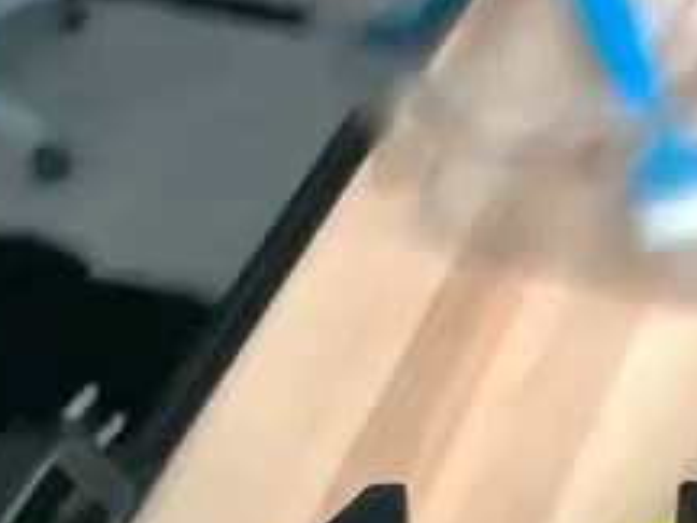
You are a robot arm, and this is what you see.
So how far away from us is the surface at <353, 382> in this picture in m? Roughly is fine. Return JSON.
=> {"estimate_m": 0.39}
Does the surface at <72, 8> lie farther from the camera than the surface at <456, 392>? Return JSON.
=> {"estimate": true}
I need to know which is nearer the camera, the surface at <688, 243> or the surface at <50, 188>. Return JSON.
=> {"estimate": "surface at <688, 243>"}
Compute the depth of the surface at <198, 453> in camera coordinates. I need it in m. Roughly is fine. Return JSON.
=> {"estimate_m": 0.39}
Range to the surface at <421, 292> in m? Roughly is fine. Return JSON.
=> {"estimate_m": 0.41}
